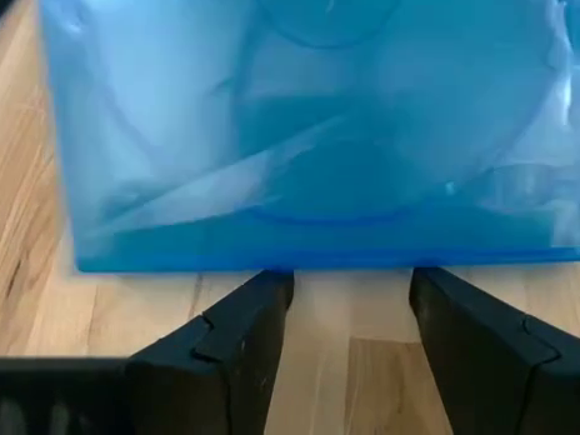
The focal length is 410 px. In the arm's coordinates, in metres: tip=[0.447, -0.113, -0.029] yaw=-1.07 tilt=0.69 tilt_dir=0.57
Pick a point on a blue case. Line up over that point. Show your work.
Blue case: pixel (311, 126)
Going straight down, the gripper lands at: (354, 284)
Offset right in the image ≈ -0.009 m
Offset up in the image ≈ 0.031 m
Image right, in the arm's axes = (cos(yaw), sin(yaw)) = (cos(-1.07), sin(-1.07)) = (0.480, -0.877)
Image up, in the arm's axes = (-sin(yaw), cos(yaw)) = (0.877, 0.480)
Move = offset right · image right + offset up · image up = -0.009 · (0.480, -0.877) + 0.031 · (0.877, 0.480) = (0.023, 0.023) m
Target = tip + move = (0.447, -0.113) + (0.023, 0.023) = (0.470, -0.090) m
Length of the move = √(0.023² + 0.023²) = 0.033 m
Lined up before the move (within 0.02 m)? 0.033 ≥ 0.02, so no
